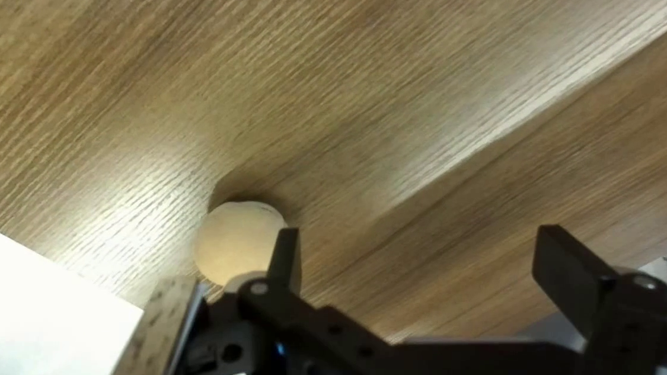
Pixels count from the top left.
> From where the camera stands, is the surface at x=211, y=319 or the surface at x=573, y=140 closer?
surface at x=211, y=319
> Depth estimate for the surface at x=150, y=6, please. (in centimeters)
19
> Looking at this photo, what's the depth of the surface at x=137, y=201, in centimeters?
25
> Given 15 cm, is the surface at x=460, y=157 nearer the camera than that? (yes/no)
No
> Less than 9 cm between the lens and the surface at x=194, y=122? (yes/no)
No
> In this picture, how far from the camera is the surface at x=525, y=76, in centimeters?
22
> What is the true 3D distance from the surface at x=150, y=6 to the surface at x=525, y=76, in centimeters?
18
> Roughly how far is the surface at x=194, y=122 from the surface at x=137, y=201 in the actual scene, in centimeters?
6
